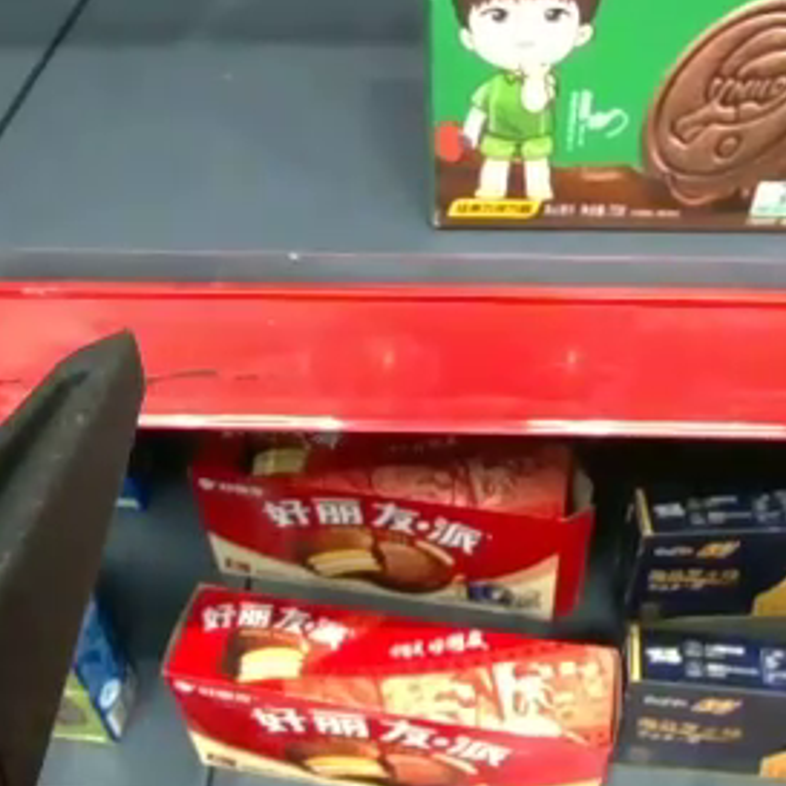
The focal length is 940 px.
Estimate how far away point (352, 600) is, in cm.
62.0
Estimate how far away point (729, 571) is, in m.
0.575
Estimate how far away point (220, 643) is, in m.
0.500
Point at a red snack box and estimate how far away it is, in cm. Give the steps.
Pixel: (361, 701)
Edge pixels: (164, 671), (610, 741)
Size in pixels = sqrt((610 - 164)**2 + (741 - 671)**2) = 451 px
True size ~ 23.2 cm
Distance from the camera = focal length * true size / size in pixels = 940 * 23.2 / 451 = 48.4 cm
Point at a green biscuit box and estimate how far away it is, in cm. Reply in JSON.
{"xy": [680, 21], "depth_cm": 20.7}
